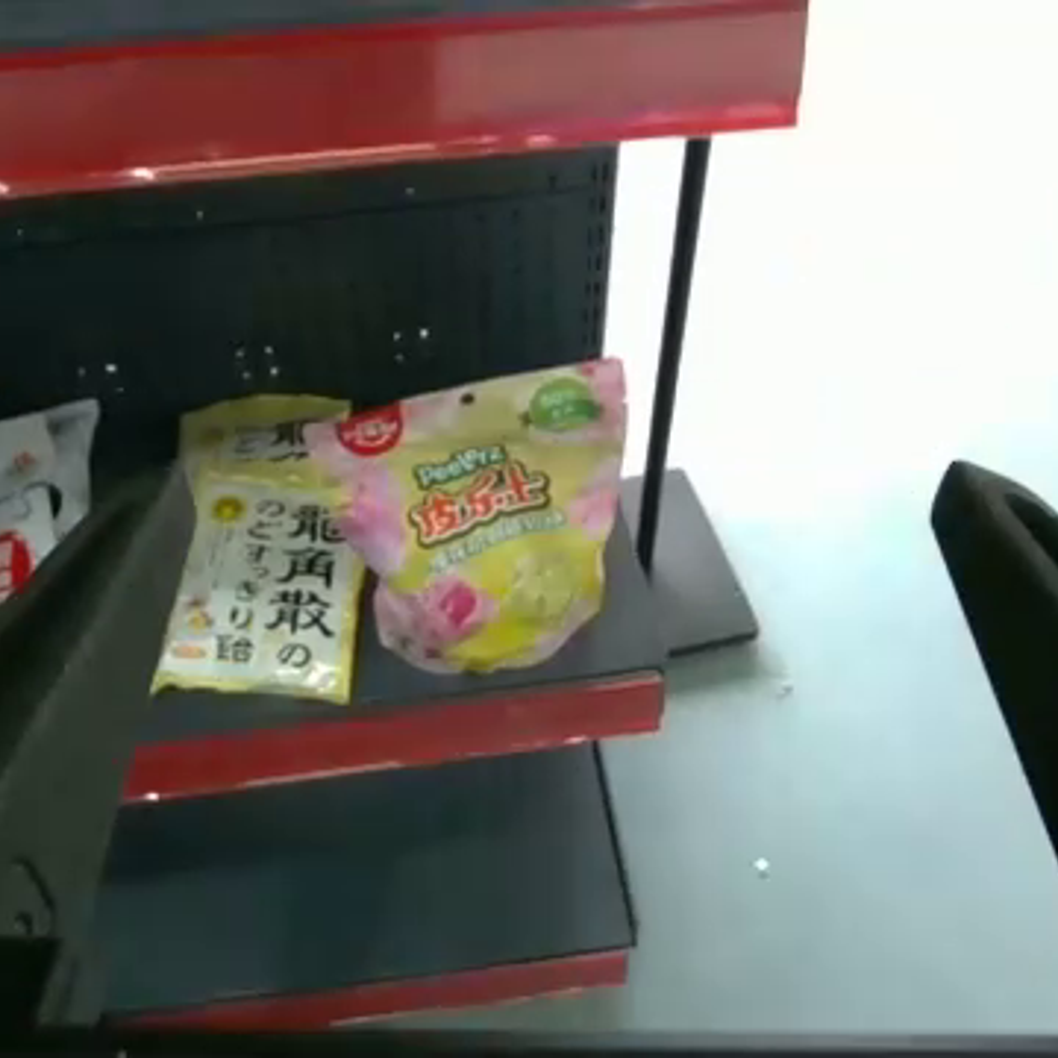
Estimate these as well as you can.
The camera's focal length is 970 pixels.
Prompt: 4 inches wide hole, the yellow candy bag at (471, 468) pass or not
(Y/N)
Response: N

